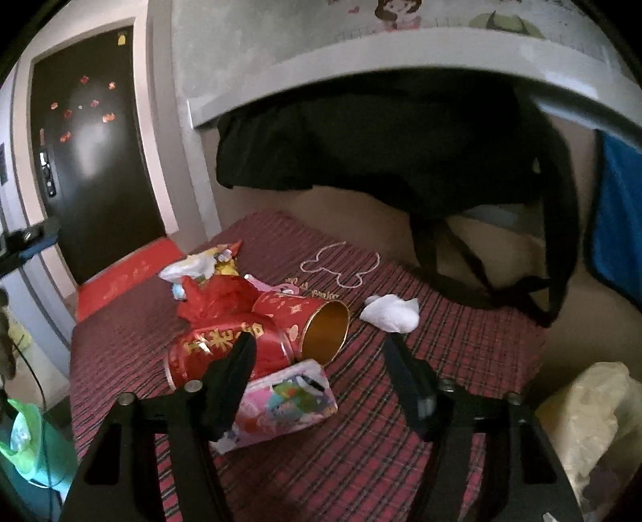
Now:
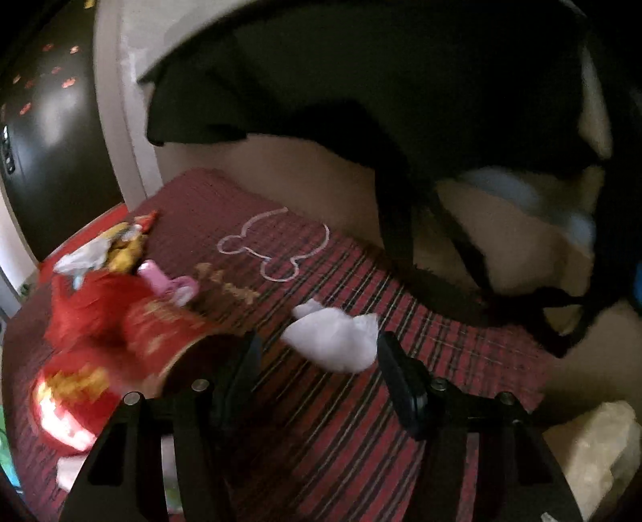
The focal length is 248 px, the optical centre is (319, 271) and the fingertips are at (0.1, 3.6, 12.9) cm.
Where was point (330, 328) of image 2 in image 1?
[390, 305]
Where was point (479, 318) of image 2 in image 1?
[484, 304]
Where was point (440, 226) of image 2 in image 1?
[453, 244]
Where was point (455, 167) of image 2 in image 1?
[457, 207]
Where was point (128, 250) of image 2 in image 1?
[230, 266]
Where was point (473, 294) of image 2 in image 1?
[478, 289]
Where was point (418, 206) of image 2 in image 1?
[438, 231]
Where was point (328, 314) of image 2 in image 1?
[389, 297]
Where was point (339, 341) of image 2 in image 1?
[396, 313]
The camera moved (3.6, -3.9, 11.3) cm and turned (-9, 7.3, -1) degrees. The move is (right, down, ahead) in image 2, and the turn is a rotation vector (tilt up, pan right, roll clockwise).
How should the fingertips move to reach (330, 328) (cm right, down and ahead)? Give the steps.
Same point in image 1: (390, 305)
Lens distortion: small
Without the rotation = (390, 305) rotated by (9, -7.3, 1) degrees = (356, 266)
Parallax in y = 266 − 328 = -62 px
Pixels from centre = 266 − 271 = -5 px
Depth = (focal length × move down − pixels from centre × move ahead) / parallax = (248 × (-3.9) − (-5) × 11.3) / (-62) = (-967.2 − (-56.5)) / (-62) = -910.7 / (-62) = 14.7 cm
Right of the camera = (x − centre x) × depth / focal length = (330 − 319) × 14.7 / 248 = 0.7 cm
Down from the camera = (y − centre y) × depth / focal length = (328 − 271) × 14.7 / 248 = 3.4 cm
Offset = (right, down, depth) − fingertips = (0.7, 3.4, 14.7) − (0.1, 3.6, 12.9) = (0.6, -0.2, 1.8) cm
Is that point where the fingertips would close? no
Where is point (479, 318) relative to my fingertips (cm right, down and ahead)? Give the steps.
Same point in image 1: (484, 304)
Lens distortion: significant, but it mostly cancels in the depth
Without the rotation = (484, 304) rotated by (9, -7.3, 1) degrees = (440, 266)
Parallax in y = 266 − 318 = -52 px
Pixels from centre = 266 − 271 = -5 px
Depth = (focal length × move down − pixels from centre × move ahead) / parallax = (248 × (-3.9) − (-5) × 11.3) / (-52) = (-967.2 − (-56.5)) / (-52) = -910.7 / (-52) = 17.5 cm
Right of the camera ≈ 13.5 cm
Down from the camera ≈ 4.0 cm
Offset = (right, down, depth) − fingertips = (13.5, 4.0, 17.5) − (0.1, 3.6, 12.9) = (13.4, 0.4, 4.6) cm
Is that point where the fingertips would close? no
